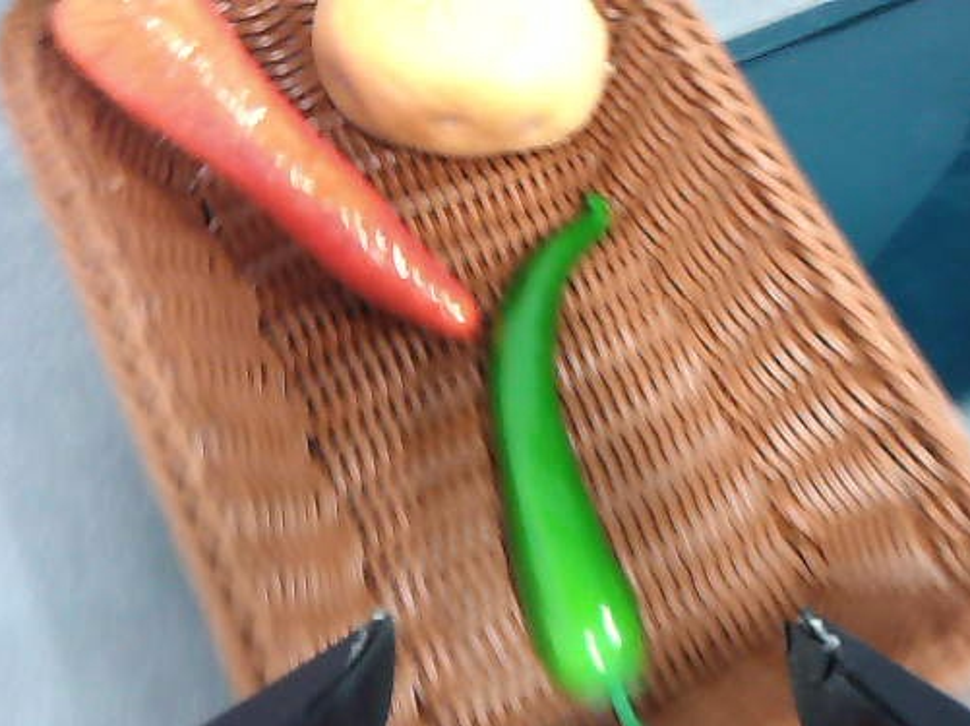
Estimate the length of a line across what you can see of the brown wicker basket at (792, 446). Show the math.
Physical size ~ 19.6 cm
Edge pixels: (172, 523), (832, 225)
Size in pixels = sqrt((832 - 172)**2 + (523 - 225)**2) = 724 px
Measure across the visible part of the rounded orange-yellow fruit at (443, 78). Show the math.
Physical size ~ 9.0 cm
Edge pixels: (320, 78), (608, 78)
Size in pixels = 608 - 320 = 288 px
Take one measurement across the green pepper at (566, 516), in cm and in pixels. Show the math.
Physical size ~ 14.6 cm
Edge pixels: (544, 240), (582, 704)
Size in pixels = sqrt((582 - 544)**2 + (704 - 240)**2) = 466 px
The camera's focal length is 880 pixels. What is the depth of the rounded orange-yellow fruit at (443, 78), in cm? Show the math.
Depth = focal length * physical size / size in pixels = 880 * 9.0 / 288 = 27.5 cm
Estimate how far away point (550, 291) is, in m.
0.28
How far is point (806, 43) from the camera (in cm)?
34.4
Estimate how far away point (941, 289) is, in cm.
32.0
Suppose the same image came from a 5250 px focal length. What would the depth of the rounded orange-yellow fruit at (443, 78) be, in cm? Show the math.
Depth = focal length * physical size / size in pixels = 5250 * 9.0 / 288 = 164.1 cm
